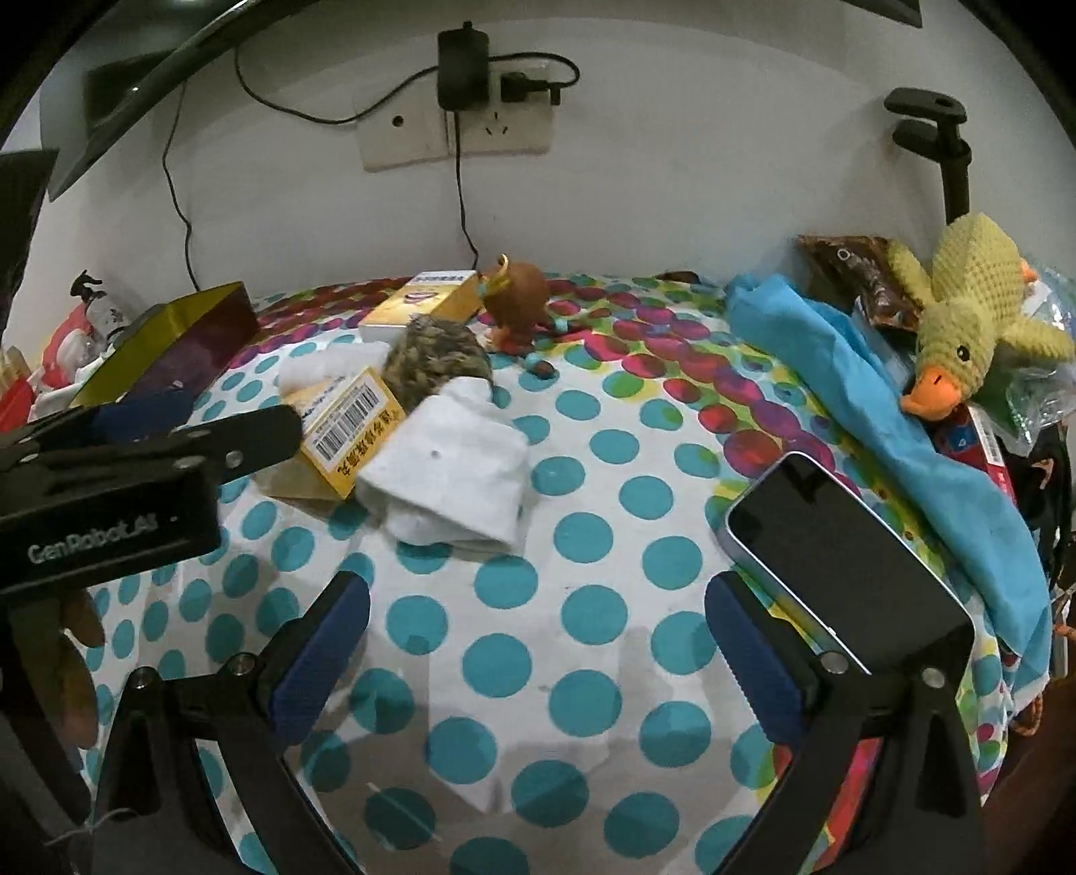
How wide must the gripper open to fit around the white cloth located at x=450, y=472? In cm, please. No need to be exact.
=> approximately 7 centimetres
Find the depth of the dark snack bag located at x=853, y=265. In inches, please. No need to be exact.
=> approximately 9 inches
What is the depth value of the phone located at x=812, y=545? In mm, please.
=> approximately 144 millimetres
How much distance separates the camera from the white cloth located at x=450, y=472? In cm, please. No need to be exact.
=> approximately 14 centimetres
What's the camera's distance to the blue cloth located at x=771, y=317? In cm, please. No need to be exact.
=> approximately 23 centimetres
